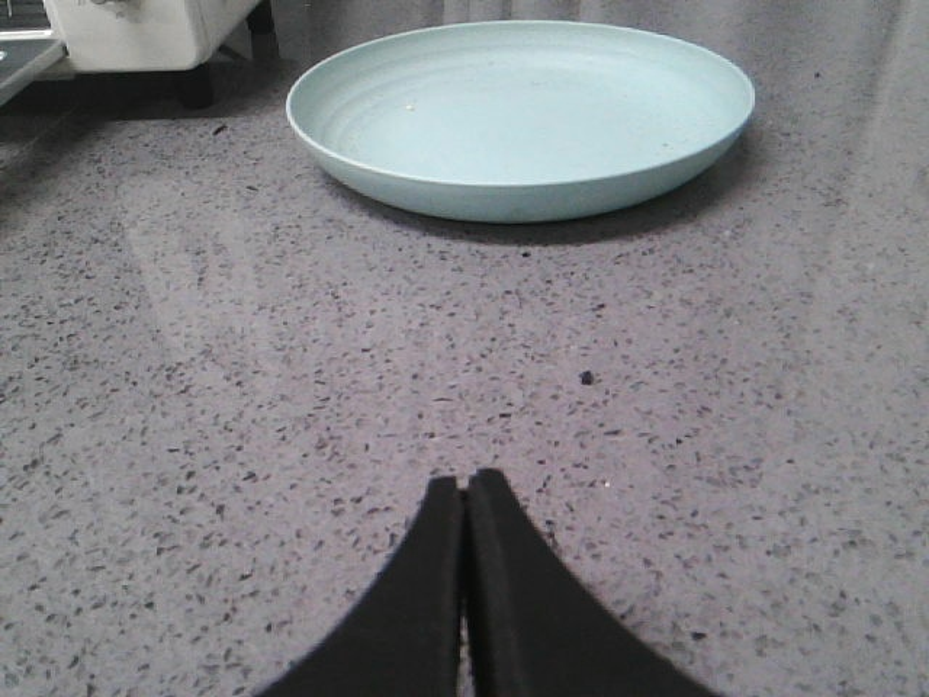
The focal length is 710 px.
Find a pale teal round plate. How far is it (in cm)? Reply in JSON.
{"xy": [523, 118], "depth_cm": 35.2}
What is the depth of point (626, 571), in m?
0.153
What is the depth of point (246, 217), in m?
0.287
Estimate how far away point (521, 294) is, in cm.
23.7
